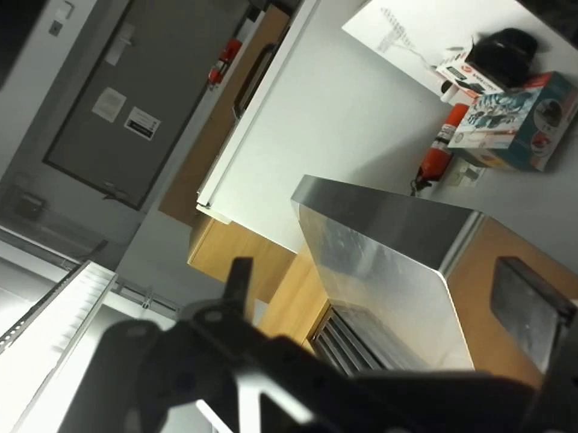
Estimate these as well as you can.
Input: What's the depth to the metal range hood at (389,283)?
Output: 61 cm.
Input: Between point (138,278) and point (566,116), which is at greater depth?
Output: Point (138,278).
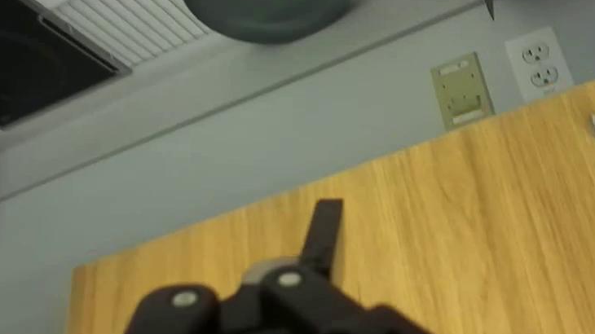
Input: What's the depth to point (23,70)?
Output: 109 cm.
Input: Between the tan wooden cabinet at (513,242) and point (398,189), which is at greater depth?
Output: Point (398,189).
